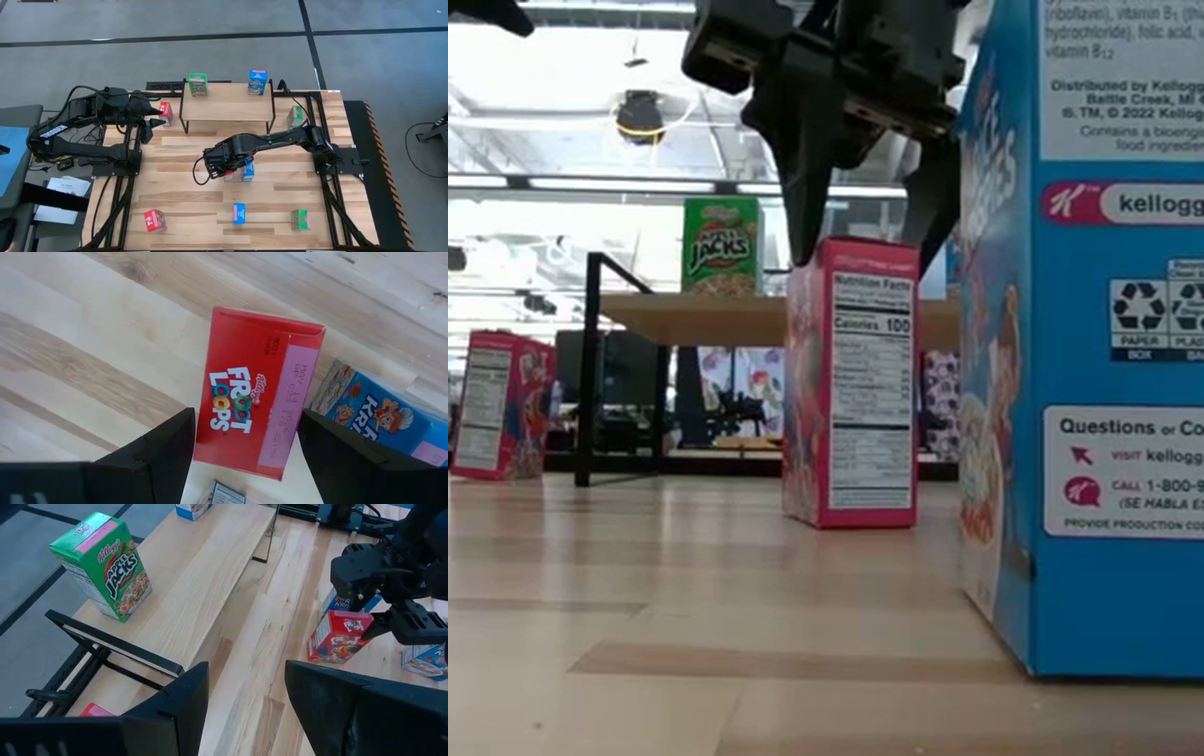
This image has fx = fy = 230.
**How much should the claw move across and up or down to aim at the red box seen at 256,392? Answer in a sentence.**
In the plane normal to the approach direction, the tool must move to align with the red box seen at 256,392 by 0.1 centimeters to the right and 1.8 centimeters up.

